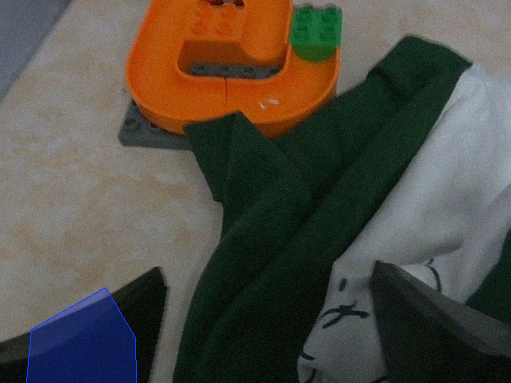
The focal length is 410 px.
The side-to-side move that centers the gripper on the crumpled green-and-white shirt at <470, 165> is 9.3 centimetres right.
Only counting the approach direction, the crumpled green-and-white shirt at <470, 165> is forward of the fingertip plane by 6.2 centimetres.
